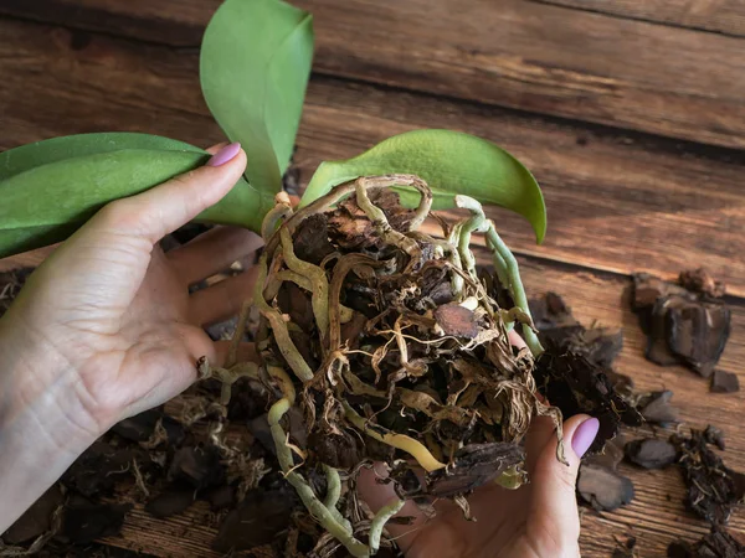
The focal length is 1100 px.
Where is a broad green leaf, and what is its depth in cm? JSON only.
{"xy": [442, 172], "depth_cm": 41.4}
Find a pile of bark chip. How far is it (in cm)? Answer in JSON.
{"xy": [683, 319], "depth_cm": 47.1}
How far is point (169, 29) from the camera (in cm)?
51.7
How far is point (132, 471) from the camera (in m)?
0.440
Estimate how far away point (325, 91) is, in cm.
51.3
